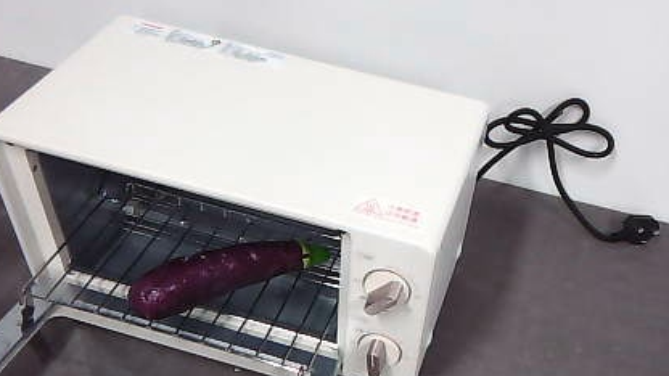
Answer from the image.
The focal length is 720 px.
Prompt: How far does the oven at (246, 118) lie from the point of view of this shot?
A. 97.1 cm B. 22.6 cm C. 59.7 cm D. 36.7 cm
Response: C

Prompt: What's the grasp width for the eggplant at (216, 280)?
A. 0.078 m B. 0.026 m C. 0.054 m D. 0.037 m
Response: D

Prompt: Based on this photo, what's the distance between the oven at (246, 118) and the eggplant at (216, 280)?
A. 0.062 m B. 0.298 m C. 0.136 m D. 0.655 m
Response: C

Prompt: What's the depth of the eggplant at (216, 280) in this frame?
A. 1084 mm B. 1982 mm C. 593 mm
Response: C

